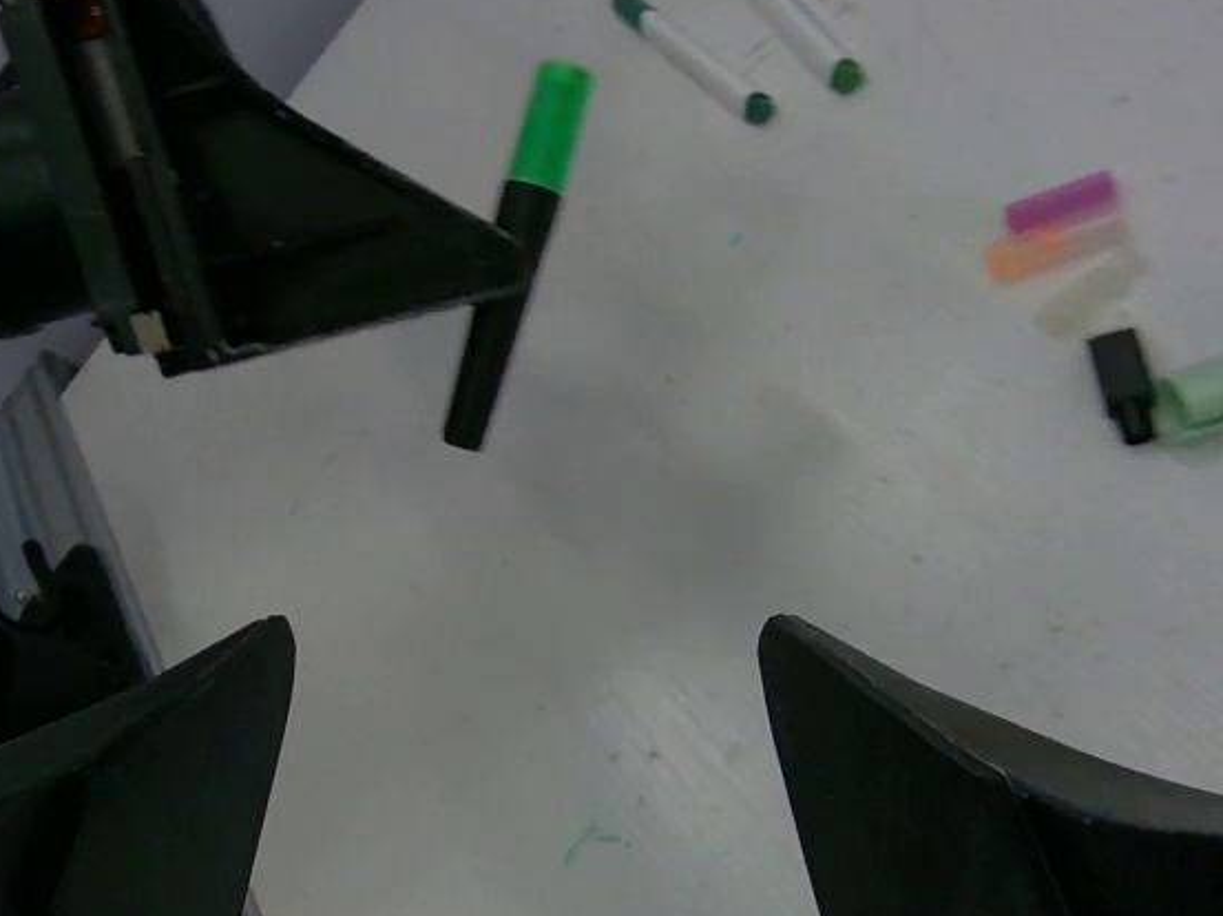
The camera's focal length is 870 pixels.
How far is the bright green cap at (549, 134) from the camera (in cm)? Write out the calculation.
Real size ≈ 3.3 cm
Edges: (535, 185), (570, 62)
Size in the image = √((570 − 535)² + (185 − 62)²) = 128 px
Depth = focal length × real size ÷ size in the image = 870 × 3.3 ÷ 128 = 22.4 cm
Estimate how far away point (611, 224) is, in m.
0.390
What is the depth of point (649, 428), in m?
0.348
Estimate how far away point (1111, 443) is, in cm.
25.9
